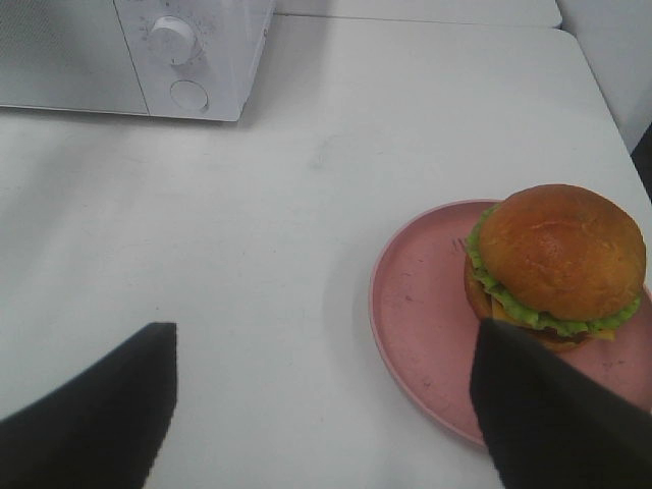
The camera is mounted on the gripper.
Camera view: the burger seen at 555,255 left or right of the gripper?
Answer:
right
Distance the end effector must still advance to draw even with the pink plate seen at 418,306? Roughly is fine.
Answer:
9 in
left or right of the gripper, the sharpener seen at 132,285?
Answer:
This photo doesn't show any sharpener.
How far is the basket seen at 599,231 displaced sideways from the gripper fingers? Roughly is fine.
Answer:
I don't see any basket in this image.
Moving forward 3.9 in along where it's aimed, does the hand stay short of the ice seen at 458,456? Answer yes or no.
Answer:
I don't see any ice in this image.
